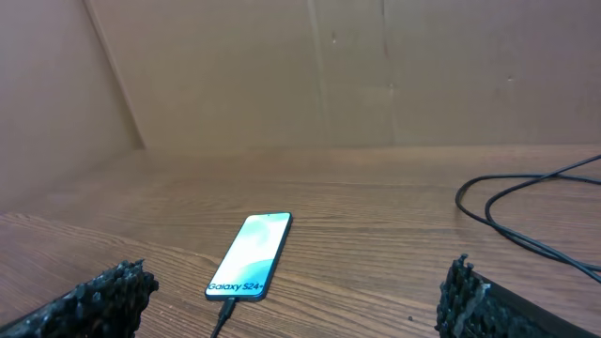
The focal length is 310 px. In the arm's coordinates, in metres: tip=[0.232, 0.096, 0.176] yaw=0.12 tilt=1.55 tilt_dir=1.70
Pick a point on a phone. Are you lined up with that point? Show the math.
Phone: at (240, 281)
Going straight down, the gripper lands: below the image
Gap right in the image: about -0.108 m
Gap up in the image: about 0.194 m
Image right, in the arm's axes = (cos(yaw), sin(yaw)) = (cos(0.12), sin(0.12)) = (0.993, 0.120)
Image up, in the arm's axes = (-sin(yaw), cos(yaw)) = (-0.120, 0.993)
Move = gap right * image right + gap up * image up = -0.108 * (0.993, 0.120) + 0.194 * (-0.120, 0.993) = (-0.131, 0.180) m
Goal = tip + move = (0.232, 0.096) + (-0.131, 0.180) = (0.101, 0.276) m
Length of the move = sqrt((-0.131)^2 + 0.180^2) = 0.223 m
Lined up (within 0.02 m)? 0.223 >= 0.02, so no
